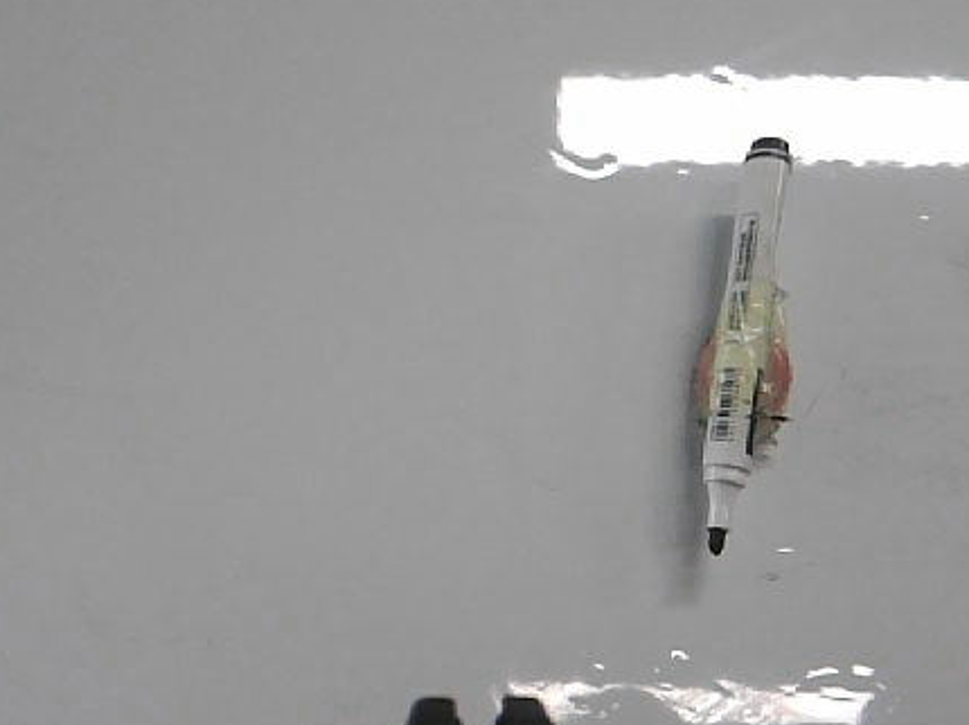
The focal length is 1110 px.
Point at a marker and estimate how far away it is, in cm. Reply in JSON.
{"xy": [744, 392], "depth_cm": 33.4}
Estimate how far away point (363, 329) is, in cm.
36.1
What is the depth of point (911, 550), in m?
0.348
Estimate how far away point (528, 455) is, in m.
0.351
